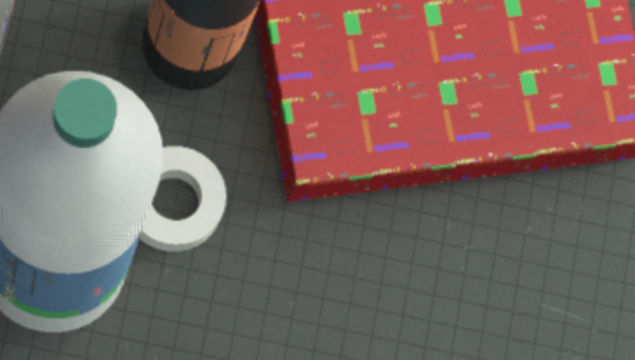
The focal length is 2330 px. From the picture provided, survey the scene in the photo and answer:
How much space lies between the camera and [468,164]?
141.1 centimetres

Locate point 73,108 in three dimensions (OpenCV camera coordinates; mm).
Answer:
(-115, -34, 1096)

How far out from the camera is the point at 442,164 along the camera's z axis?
140.6 cm

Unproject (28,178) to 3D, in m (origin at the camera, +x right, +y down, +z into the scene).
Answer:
(-0.142, -0.001, 1.141)

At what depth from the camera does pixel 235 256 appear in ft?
4.63

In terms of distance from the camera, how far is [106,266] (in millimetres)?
1246

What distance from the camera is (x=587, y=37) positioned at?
1.44m

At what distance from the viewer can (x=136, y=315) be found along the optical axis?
1.39 metres

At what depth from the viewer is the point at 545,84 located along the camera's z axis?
1.43 metres

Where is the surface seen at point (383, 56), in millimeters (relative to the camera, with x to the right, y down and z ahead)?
(40, -75, 1418)

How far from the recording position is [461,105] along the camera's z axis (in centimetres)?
141.8

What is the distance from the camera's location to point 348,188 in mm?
1419
